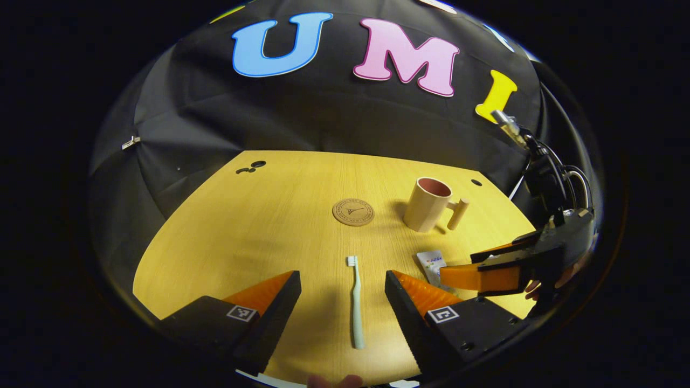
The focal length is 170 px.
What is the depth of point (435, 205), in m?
0.29
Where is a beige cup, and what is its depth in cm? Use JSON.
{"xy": [420, 216], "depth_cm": 31.6}
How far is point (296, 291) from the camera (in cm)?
12.4
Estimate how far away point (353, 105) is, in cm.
49.0
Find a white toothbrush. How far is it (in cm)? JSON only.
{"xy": [353, 263], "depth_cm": 26.2}
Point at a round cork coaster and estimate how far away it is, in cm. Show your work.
Pixel: (353, 212)
Opposite edges: (332, 212), (373, 212)
Span in the image = 373 - 332 = 41 px
Actual span ≈ 9.1 cm
Distance = focal length · actual span / span in the image = 170 · 9.1 / 41 = 37.7 cm
